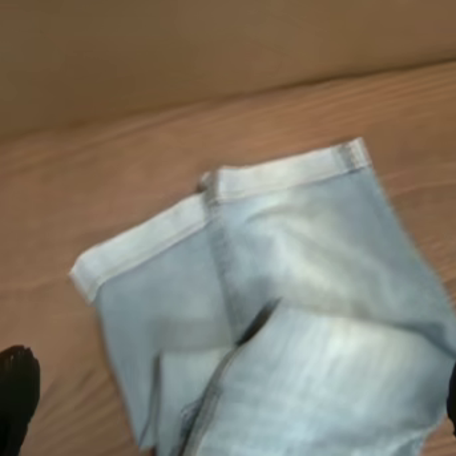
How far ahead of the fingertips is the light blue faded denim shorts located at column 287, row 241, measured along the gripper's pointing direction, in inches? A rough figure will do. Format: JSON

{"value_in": 13}

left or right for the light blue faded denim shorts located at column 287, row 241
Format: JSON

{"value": "right"}

